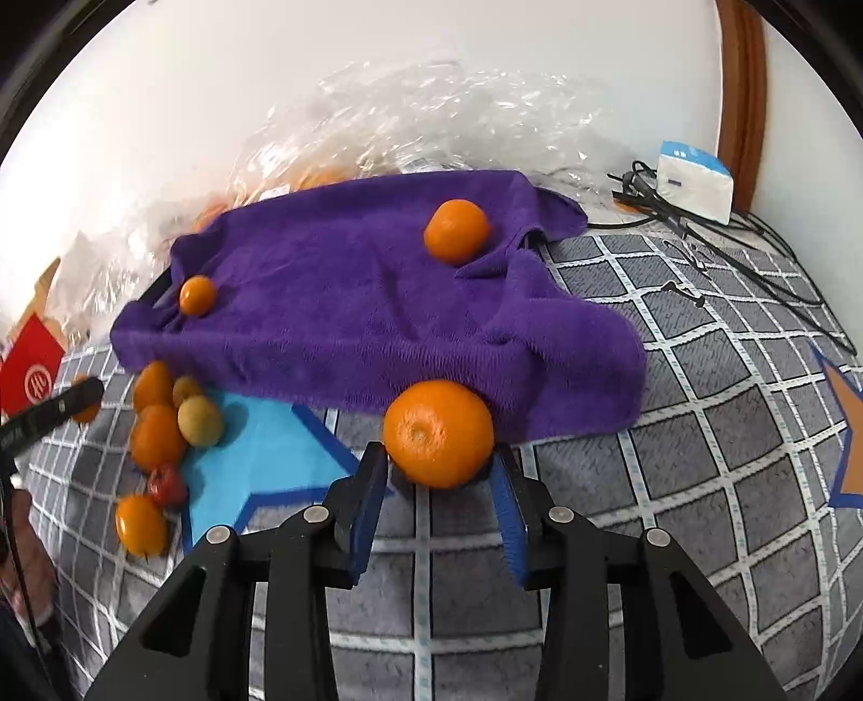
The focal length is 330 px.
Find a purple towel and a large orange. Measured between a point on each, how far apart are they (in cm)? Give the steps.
Purple towel: at (337, 310), depth ≈ 19.3 cm
Large orange: at (438, 432), depth ≈ 9.8 cm
Gap in the image plane ≈ 8.2 cm
Depth gap = 19.3 - 9.8 = 9.5 cm
Total distance = sqrt(gap in the image plane^2 + depth gap^2) = sqrt(8.2^2 + 9.5^2) = 12.5 cm
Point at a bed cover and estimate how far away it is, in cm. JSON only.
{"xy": [436, 622], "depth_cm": 8.7}
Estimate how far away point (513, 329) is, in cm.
11.5
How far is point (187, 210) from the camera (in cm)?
32.0
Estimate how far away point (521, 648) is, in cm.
7.7
